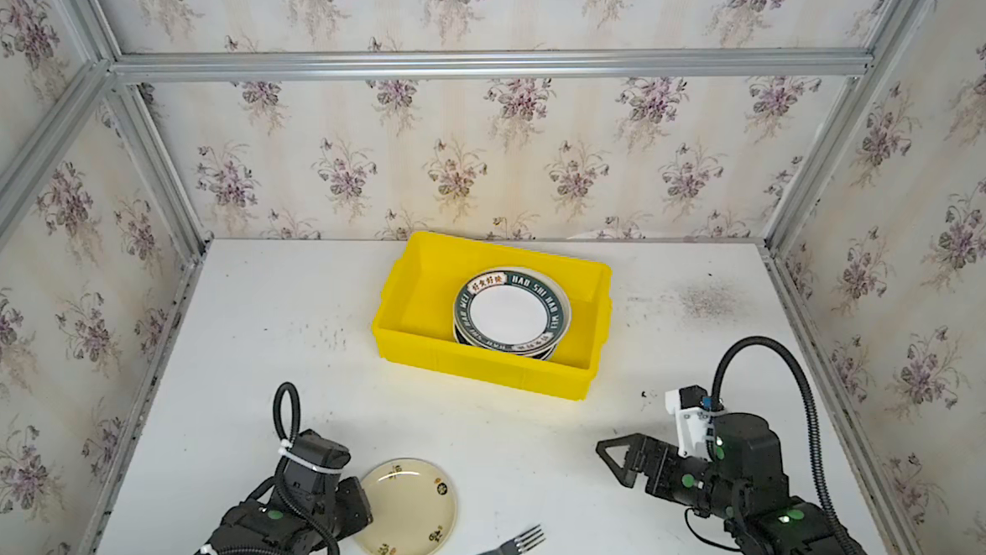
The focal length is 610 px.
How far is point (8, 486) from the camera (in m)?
0.77
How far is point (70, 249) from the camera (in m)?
0.90
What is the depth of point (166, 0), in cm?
95.6
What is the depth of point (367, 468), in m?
0.92
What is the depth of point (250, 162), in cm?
115.9
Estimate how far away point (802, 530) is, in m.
0.60
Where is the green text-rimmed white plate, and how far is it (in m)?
(526, 312), 1.051 m
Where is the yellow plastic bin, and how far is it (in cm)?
(413, 324), 111.9 cm
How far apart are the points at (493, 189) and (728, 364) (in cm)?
62.2
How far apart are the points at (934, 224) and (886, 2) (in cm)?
34.7
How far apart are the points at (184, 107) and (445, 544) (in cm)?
87.1
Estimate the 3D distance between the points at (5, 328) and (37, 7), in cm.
43.3
